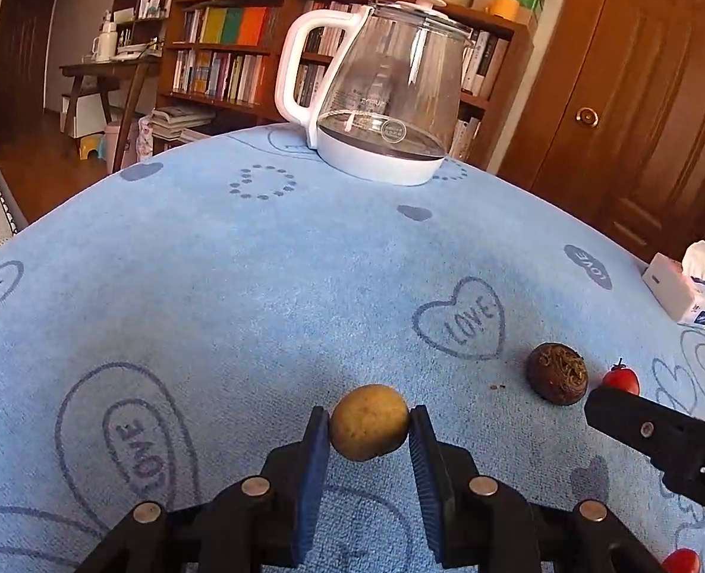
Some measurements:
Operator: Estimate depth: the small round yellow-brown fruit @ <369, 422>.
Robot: 11.0cm
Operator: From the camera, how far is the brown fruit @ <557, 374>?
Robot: 17.5cm
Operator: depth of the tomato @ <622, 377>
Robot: 18.2cm
